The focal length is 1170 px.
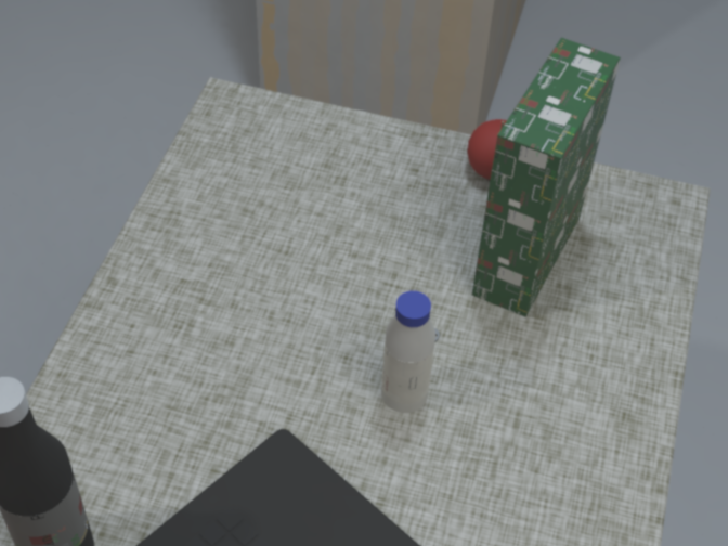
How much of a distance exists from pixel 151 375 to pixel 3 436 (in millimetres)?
286

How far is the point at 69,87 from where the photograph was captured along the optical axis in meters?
2.582

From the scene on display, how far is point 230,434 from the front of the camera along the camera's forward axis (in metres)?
1.060

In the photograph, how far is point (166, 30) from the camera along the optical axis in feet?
8.915

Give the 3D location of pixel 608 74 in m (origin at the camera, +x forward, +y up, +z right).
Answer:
(1.060, 0.180, 0.221)

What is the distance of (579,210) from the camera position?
121.4cm

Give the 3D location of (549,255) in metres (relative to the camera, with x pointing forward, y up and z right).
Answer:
(1.143, 0.017, 0.181)

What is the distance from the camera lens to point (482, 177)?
128.1cm

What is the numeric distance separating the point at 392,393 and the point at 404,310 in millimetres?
109

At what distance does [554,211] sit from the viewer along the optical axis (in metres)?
1.064

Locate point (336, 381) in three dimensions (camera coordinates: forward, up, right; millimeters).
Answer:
(1101, -102, -26)

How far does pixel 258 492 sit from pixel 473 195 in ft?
1.398

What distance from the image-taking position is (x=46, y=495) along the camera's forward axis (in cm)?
86.3

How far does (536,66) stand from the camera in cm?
267.8

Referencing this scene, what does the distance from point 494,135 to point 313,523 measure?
0.468 meters

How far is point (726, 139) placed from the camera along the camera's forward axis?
2542 millimetres

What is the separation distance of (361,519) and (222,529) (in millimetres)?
117
